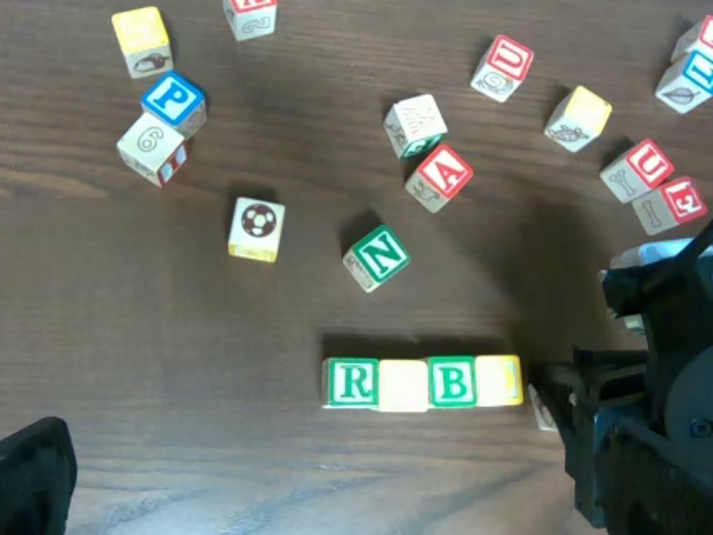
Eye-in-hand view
<question>how far is the yellow-faced block at (498, 374) away from the gripper tips
(Unit: centimeters) A rough figure will do. Use a full sentence.</question>
<answer>Measured at the fingertips, my distance to the yellow-faced block at (498, 374) is 26 cm.</answer>
<question>Where is the blue-bordered cube at (172, 99) left-right relative to the gripper fingers, and how far? (Unit: centimeters) A rough figure will do. Use a full sentence.</question>
<answer>For the fingers to line up with the blue-bordered cube at (172, 99), the hand should shift 10 cm to the left.</answer>
<question>How much distance separates the camera from the blue-bordered cube at (172, 99)? (Unit: centimeters) A rough figure will do. Use a full sentence.</question>
<answer>The distance between the camera and the blue-bordered cube at (172, 99) comes out to 34 cm.</answer>
